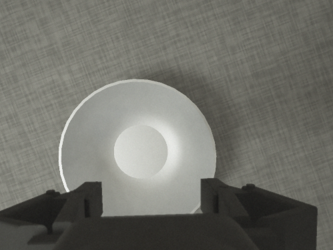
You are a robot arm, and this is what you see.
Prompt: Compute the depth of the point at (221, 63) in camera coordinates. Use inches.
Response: 12.5 inches

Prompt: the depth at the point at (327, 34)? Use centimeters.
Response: 32.2 centimeters

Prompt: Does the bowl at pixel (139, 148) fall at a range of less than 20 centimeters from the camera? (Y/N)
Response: N

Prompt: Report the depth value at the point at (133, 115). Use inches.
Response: 12.1 inches

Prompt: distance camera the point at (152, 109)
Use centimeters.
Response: 30.0 centimeters

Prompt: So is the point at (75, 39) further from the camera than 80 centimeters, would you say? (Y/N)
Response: N

